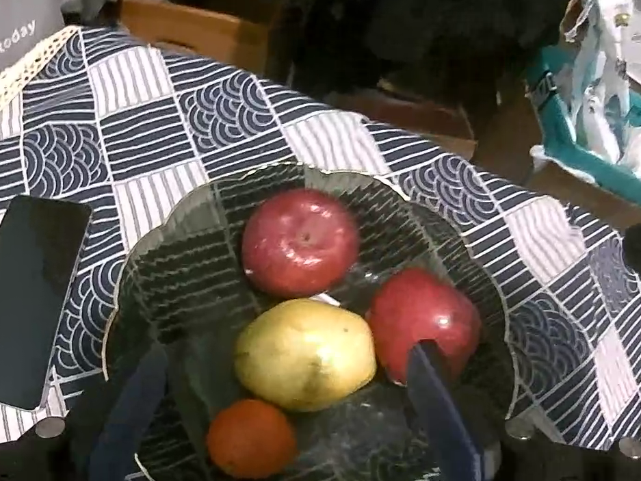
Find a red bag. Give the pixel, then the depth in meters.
no red bag in view
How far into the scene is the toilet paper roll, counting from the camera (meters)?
not in this picture
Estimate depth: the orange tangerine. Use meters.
0.195 m
